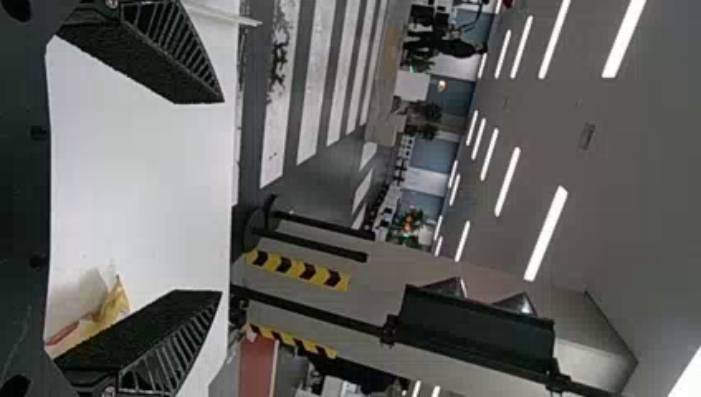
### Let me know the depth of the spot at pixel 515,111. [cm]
It's about 694.9 centimeters away.

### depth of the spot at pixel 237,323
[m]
It's about 2.659 meters away.

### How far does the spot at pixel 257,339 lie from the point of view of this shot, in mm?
Estimated at 3531 millimeters.

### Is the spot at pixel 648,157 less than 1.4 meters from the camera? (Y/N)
N

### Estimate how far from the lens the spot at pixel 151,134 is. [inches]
Maybe 18.2 inches.

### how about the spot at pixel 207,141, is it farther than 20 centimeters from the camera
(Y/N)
Y

